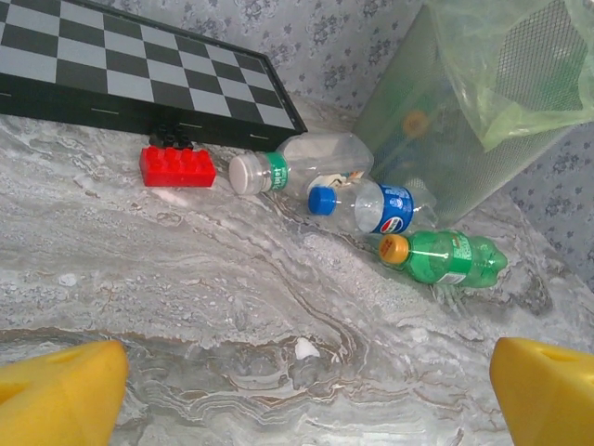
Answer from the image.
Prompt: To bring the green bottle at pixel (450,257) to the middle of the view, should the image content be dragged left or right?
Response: left

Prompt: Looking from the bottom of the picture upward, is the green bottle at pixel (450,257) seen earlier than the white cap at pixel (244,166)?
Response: yes

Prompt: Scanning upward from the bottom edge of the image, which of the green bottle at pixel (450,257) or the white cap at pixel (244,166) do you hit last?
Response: the white cap

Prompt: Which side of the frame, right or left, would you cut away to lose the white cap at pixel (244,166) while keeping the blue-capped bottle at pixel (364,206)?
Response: left

